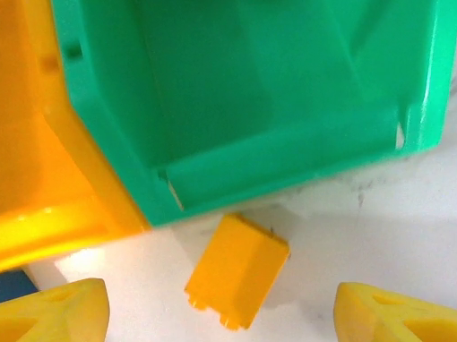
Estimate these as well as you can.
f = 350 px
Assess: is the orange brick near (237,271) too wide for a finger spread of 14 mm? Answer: Yes
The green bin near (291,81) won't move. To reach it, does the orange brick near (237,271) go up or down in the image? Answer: Up
